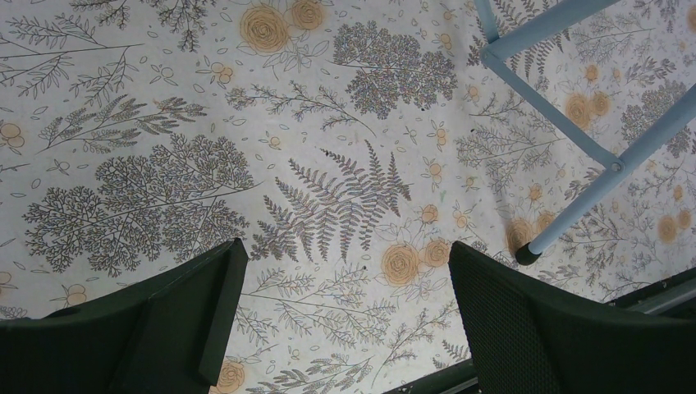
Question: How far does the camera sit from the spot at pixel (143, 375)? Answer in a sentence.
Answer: I'd say 7.7 cm.

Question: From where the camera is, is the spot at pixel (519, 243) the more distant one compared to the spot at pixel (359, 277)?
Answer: yes

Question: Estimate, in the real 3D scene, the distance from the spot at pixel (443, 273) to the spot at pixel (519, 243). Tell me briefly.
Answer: Just about 10.1 cm.

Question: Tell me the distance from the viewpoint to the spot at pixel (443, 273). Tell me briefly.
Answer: Estimated at 34.9 cm.

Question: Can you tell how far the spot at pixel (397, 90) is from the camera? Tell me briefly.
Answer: Maybe 33.3 cm.

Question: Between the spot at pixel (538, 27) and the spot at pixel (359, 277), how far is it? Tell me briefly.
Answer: Roughly 24.9 cm in a straight line.

